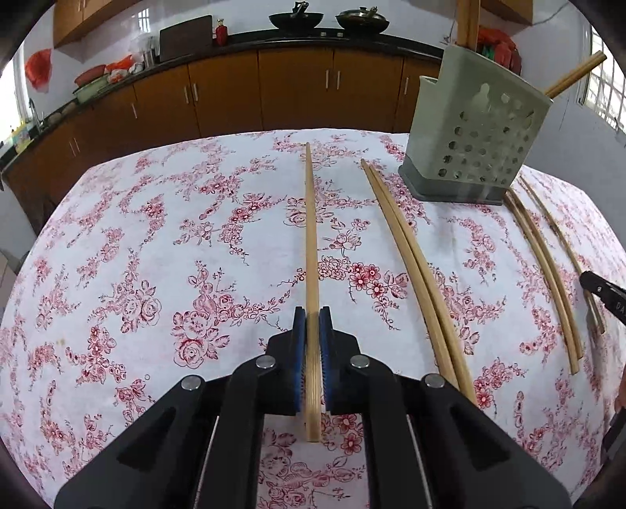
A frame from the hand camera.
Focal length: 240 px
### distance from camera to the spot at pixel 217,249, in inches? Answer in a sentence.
The spot at pixel 217,249 sits 6.3 in from the camera.

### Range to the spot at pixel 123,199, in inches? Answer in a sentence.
The spot at pixel 123,199 is at a depth of 8.0 in.

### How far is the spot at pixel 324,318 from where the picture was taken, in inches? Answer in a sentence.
The depth of the spot at pixel 324,318 is 4.4 in.

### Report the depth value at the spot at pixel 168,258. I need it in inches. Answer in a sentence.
The distance from the camera to the spot at pixel 168,258 is 6.1 in.

